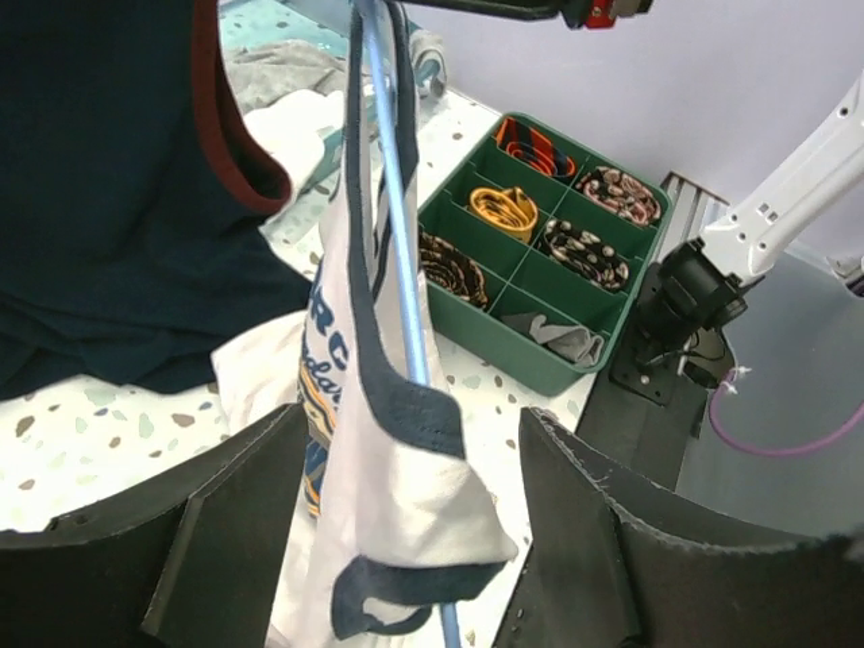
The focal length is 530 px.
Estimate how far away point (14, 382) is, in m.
0.440
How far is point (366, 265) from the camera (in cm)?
15.1
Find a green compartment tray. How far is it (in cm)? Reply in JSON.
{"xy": [527, 282], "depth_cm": 59.0}
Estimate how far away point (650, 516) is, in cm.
7.2
